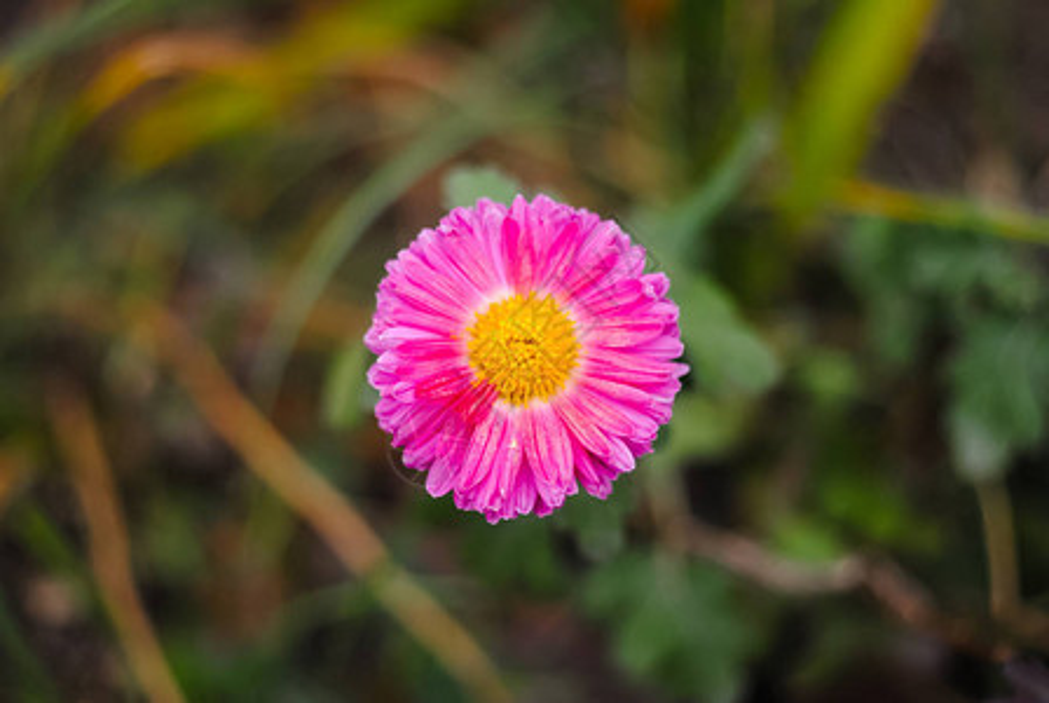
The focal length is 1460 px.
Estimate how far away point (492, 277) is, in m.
0.198
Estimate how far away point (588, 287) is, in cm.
19.6
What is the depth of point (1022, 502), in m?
0.279
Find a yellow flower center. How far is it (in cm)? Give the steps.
Pixel: (523, 347)
Edge pixels: (469, 329), (572, 366)
Size in the image = sqrt((572 - 469)^2 + (366 - 329)^2) = 109 px
Actual size: about 1.5 cm
Distance from the camera = focal length * actual size / size in the image = 1460 * 1.5 / 109 = 20.1 cm
